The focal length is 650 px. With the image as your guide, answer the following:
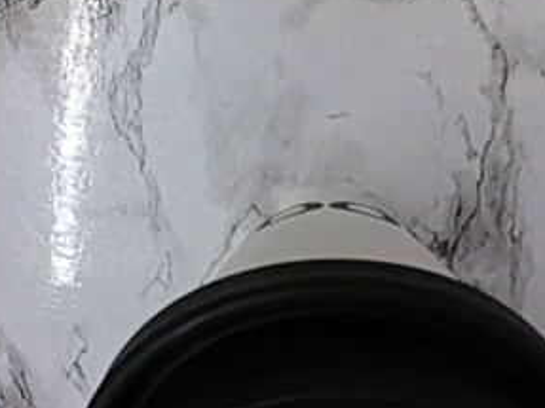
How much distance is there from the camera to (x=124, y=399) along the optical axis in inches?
3.54

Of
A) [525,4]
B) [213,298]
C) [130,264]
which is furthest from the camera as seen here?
[130,264]

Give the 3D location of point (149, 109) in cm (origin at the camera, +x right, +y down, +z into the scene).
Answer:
(-4.1, -3.1, 21.5)

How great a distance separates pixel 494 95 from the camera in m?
0.208

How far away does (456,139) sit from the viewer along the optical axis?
212mm

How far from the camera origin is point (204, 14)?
0.680 feet

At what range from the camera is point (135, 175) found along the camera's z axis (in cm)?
22.0

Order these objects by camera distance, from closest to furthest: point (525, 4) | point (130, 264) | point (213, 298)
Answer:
1. point (213, 298)
2. point (525, 4)
3. point (130, 264)

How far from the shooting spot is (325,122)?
213 mm

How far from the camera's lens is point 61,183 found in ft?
0.729

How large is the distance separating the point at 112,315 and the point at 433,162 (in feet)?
0.413

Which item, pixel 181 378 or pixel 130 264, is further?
pixel 130 264

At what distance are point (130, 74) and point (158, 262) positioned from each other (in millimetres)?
65

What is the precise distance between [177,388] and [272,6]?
0.491 feet

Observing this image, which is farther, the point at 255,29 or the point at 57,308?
the point at 57,308

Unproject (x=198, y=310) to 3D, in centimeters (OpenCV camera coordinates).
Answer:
(-1.0, 1.4, 8.7)

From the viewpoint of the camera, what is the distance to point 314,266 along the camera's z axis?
0.287 feet

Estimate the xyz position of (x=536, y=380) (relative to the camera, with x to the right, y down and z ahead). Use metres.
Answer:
(0.037, 0.025, 0.086)

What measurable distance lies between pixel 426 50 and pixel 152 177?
10.1 cm

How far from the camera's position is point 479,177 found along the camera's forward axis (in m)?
0.214

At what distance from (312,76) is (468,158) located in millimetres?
59

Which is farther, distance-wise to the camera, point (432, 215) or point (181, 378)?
point (432, 215)

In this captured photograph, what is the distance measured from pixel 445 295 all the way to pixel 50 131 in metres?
0.171
